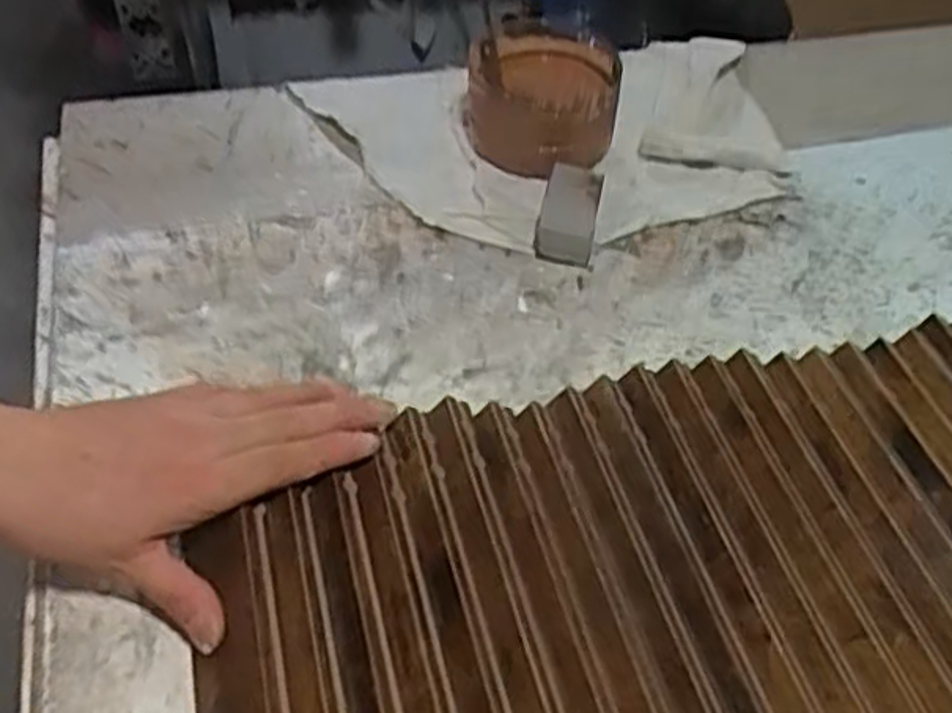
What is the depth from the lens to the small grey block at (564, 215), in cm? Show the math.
Edges: (577, 166), (557, 263)
Physical size across the view ≈ 6.4 cm
Size in the image = √((577 - 557)² + (263 - 166)²) = 99 px
Focal length ≈ 980 px
Distance from the camera = focal length × physical size / size in the image = 980 × 6.4 / 99 = 63.4 cm
